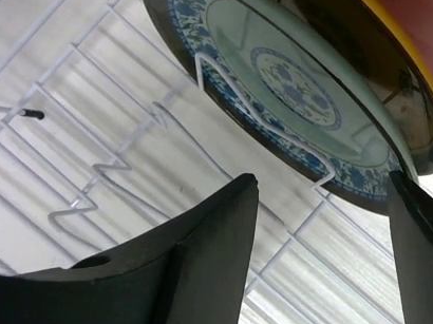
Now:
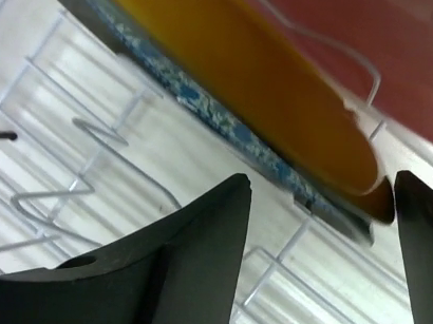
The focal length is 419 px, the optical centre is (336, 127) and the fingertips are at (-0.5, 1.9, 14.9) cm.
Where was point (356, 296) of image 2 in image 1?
[352, 272]
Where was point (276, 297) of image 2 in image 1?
[283, 272]
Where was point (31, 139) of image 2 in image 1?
[58, 119]
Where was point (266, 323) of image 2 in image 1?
[274, 295]
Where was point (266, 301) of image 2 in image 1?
[275, 276]
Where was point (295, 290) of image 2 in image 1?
[300, 267]
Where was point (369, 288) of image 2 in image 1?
[363, 265]
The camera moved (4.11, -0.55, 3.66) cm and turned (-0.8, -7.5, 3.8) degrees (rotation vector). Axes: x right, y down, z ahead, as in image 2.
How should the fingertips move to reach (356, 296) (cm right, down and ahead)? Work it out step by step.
Match in image 1: (352, 272)
Lens distortion: small
Corrected for the turn = (352, 272) rotated by (0.8, 7.5, -3.8) degrees = (417, 264)
Parallax in x = 417 − 356 = 61 px
Pixels from centre = 417 − 336 = 81 px
Depth = (focal length × move right − pixels from centre × move ahead) ÷ parallax = (419 × 4.11 − 81 × 3.66) ÷ 61 = (1722.09 − 296.46) ÷ 61 = 1425.63 ÷ 61 = 23.4 cm
Right of the camera = (x − centre x) × depth ÷ focal length = (356 − 336) × 23.4 ÷ 419 = 1.1 cm
Down from the camera = (y − centre y) × depth ÷ focal length = (296 − 127) × 23.4 ÷ 419 = 9.4 cm
Offset = (right, down, depth) − fingertips = (1.1, 9.4, 23.4) − (-0.5, 1.9, 14.9) = (1.6, 7.5, 8.5) cm
Between the fingers? no
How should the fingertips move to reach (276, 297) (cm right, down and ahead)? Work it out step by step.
Match in image 1: (283, 272)
Lens distortion: small
Corrected for the turn = (283, 272) rotated by (0.8, 7.5, -3.8) degrees = (348, 266)
Parallax in x = 348 − 276 = 72 px
Pixels from centre = 348 − 336 = 12 px
Depth = (focal length × move right − pixels from centre × move ahead) ÷ parallax = (419 × 4.11 − 12 × 3.66) ÷ 72 = (1722.09 − 43.92) ÷ 72 = 1678.17 ÷ 72 = 23.3 cm
Right of the camera = (x − centre x) × depth ÷ focal length = (276 − 336) × 23.3 ÷ 419 = -3.3 cm
Down from the camera = (y − centre y) × depth ÷ focal length = (297 − 127) × 23.3 ÷ 419 = 9.5 cm
Offset = (right, down, depth) − fingertips = (-3.3, 9.5, 23.3) − (-0.5, 1.9, 14.9) = (-2.8, 7.6, 8.4) cm
Between the fingers? no
